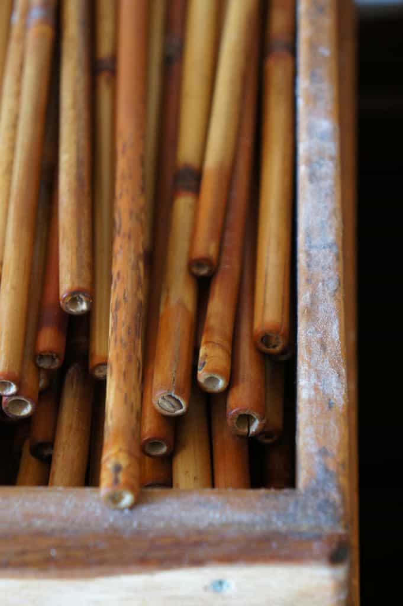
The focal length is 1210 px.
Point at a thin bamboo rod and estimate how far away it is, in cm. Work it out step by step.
Location: (231, 243)
Edges: (212, 392), (255, 19)
Span in pixels = √((255 − 212)² + (392 − 19)²) = 375 px
Real span ≈ 8.5 cm
Distance = focal length × real span ÷ span in pixels = 1210 × 8.5 ÷ 375 = 27.4 cm
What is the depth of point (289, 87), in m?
0.303
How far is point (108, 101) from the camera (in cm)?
30.0
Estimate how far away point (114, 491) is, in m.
0.229
